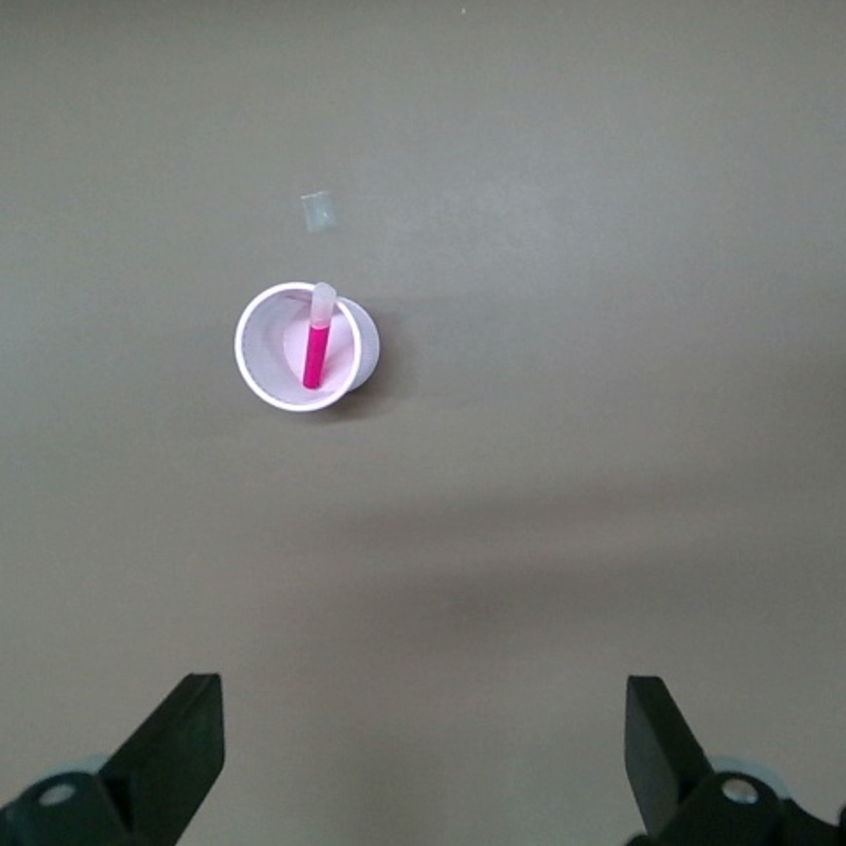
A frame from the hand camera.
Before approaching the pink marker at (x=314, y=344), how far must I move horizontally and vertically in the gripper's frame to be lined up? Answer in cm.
It's 10.7 cm left and 9.6 cm up in the gripper's frame.

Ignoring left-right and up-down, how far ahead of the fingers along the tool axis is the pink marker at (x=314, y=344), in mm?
Approx. 355 mm.

